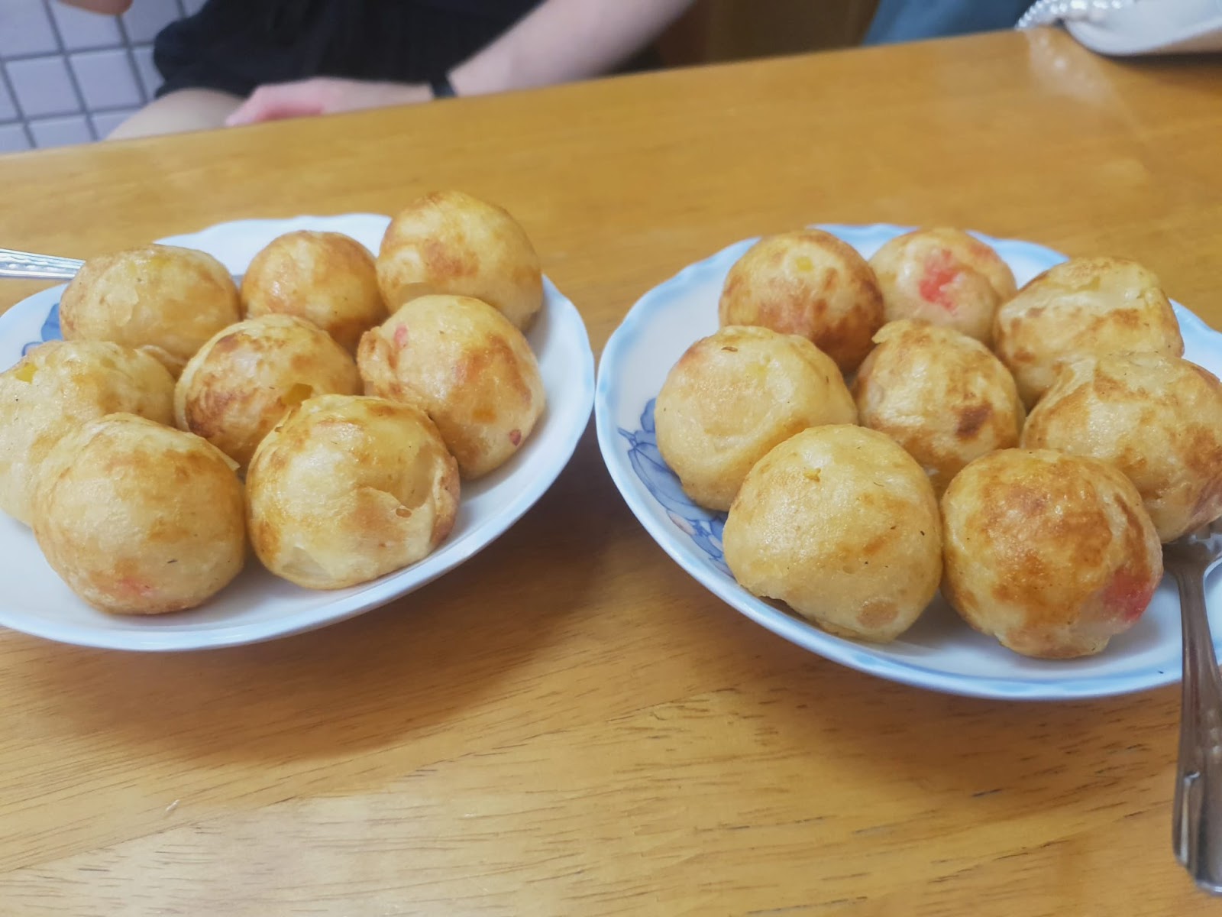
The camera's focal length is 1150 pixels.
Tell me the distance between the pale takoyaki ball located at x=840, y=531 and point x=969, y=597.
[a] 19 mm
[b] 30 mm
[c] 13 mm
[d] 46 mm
[b] 30 mm
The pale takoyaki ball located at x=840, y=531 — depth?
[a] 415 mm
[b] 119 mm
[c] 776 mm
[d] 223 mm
[d] 223 mm
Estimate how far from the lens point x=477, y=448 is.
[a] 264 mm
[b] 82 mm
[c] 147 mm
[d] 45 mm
[a] 264 mm
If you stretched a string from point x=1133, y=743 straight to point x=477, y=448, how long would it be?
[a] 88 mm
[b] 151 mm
[b] 151 mm
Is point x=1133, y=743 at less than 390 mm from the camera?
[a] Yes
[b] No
[a] Yes
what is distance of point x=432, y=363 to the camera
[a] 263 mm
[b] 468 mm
[a] 263 mm
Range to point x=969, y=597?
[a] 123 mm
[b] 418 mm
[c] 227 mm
[c] 227 mm
